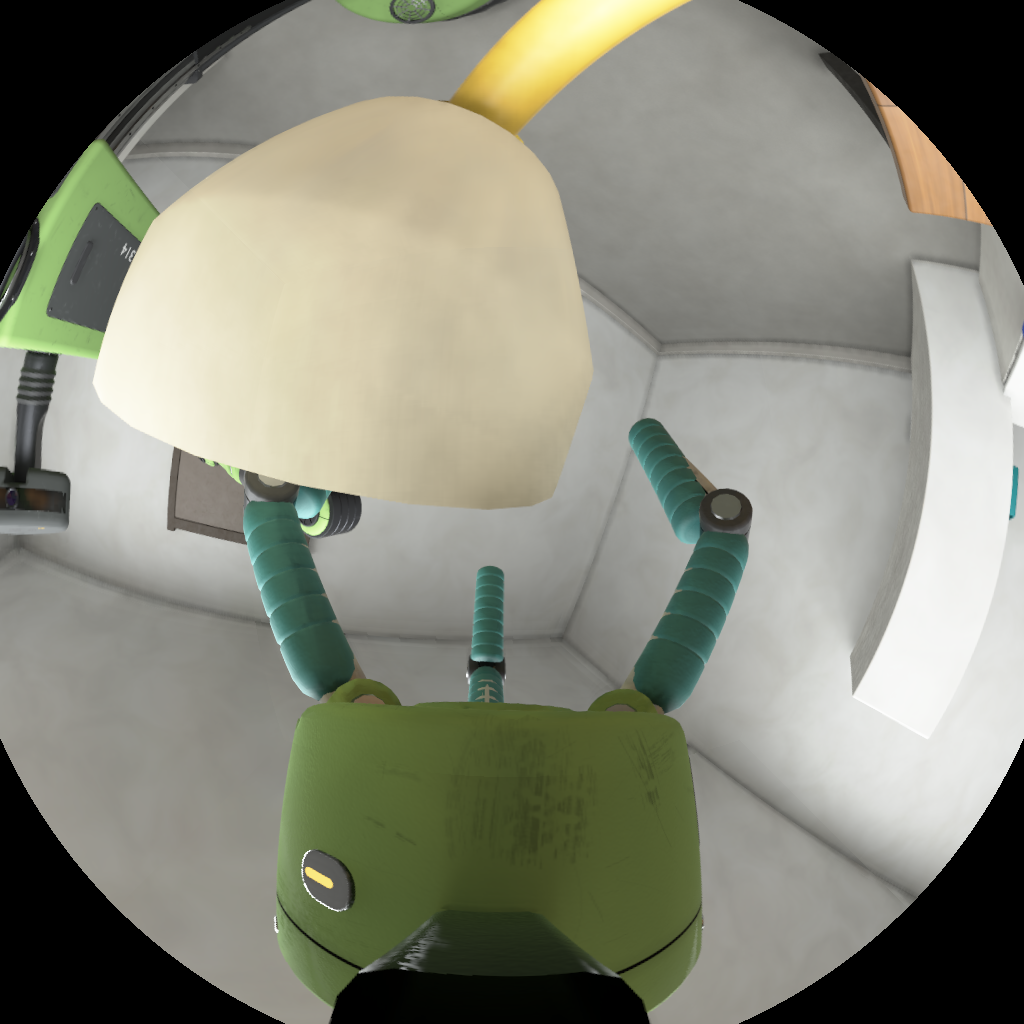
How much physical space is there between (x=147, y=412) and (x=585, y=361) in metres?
0.07

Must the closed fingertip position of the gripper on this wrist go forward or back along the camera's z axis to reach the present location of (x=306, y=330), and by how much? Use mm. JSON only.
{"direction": "back", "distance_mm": 102}

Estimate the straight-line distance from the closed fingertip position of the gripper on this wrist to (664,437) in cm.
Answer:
6.3

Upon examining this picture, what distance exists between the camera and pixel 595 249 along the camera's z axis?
5.014 feet

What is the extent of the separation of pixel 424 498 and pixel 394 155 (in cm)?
5.2

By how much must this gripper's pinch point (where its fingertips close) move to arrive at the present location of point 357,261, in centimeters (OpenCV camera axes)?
(-1.2, -1.5, -10.3)

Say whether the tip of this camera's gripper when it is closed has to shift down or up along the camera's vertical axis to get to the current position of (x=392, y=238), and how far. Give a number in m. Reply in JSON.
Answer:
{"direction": "up", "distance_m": 0.019}

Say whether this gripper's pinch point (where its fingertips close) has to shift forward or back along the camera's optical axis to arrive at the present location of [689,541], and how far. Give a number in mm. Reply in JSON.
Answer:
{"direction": "back", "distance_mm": 49}

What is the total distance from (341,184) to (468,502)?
0.05 meters

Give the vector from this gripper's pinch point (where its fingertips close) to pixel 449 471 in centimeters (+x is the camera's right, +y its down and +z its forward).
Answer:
(-0.3, 0.6, -8.6)

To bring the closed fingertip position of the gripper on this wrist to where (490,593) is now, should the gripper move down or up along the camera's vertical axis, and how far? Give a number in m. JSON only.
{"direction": "down", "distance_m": 0.049}

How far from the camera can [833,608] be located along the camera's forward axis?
1.16 metres

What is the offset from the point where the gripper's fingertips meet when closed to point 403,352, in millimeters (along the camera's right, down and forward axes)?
(-7, -6, -96)

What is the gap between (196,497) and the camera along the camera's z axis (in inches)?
46.02

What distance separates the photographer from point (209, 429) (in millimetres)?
26

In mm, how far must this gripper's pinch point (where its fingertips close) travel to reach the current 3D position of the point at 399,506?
1817

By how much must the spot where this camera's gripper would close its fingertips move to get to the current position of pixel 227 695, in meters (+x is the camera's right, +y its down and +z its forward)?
(-1.264, 0.830, 0.833)

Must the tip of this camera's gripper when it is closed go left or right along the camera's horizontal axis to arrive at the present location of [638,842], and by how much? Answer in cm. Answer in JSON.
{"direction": "right", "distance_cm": 2.0}

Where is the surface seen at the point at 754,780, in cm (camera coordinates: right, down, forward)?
(143.9, 159.3, 116.9)

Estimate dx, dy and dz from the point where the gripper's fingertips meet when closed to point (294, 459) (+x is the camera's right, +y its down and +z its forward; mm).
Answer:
(-19, 6, -98)
